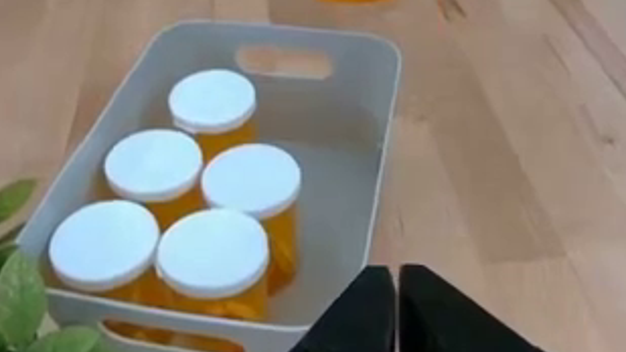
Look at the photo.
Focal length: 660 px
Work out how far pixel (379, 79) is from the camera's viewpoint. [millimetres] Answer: Depth: 359 mm.
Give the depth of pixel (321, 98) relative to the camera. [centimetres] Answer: 37.7 cm.
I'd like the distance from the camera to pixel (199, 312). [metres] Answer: About 0.243 m from the camera.
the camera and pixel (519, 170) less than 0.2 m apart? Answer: nope
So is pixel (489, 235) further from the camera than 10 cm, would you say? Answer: yep
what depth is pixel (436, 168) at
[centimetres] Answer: That's 38.0 cm.
